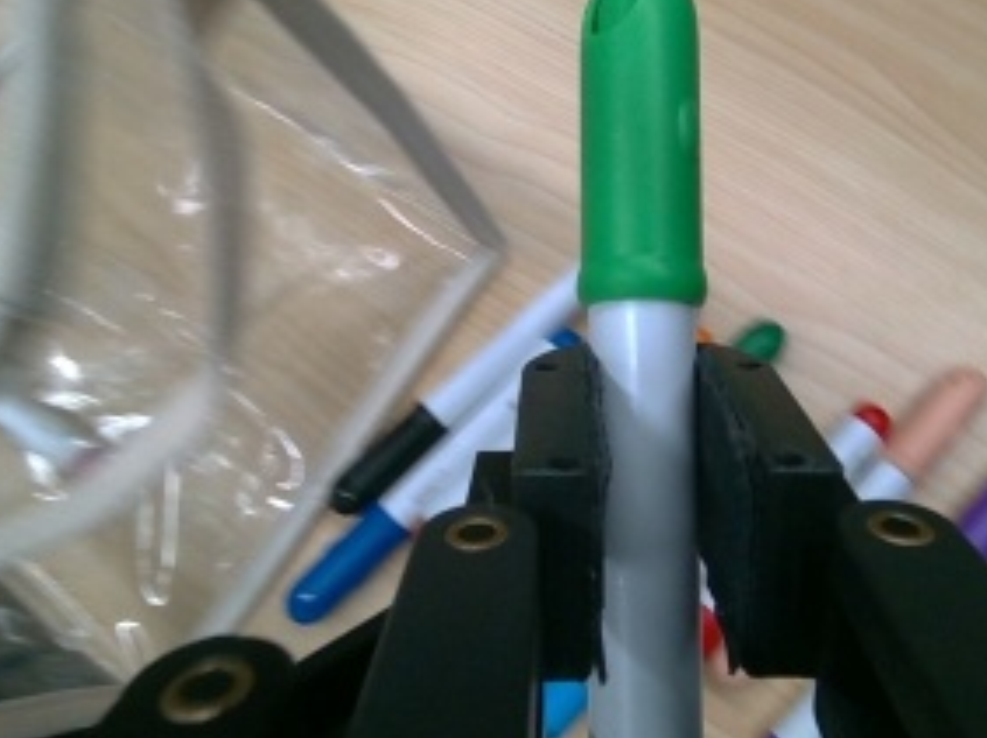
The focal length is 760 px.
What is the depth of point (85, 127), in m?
0.32
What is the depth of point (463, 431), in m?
0.27
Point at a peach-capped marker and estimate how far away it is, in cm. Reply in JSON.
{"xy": [939, 414], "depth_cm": 26.5}
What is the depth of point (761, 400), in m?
0.09
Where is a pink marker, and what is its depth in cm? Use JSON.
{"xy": [50, 431], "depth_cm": 28.6}
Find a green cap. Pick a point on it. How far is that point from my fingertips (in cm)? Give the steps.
Where the fingertips would meet: pixel (636, 397), depth ≈ 11.2 cm
Green cap: pixel (642, 82), depth ≈ 10.7 cm
Forward = object depth − fingertip depth = 10.7 − 11.2 = -0.5 cm
Right of the fingertips ≈ 0.1 cm
Down from the fingertips ≈ -4.5 cm
Total distance = √(forward² + right² + down²) = √((-0.5)² + 0.1² + (-4.5)²) = 4.5 cm
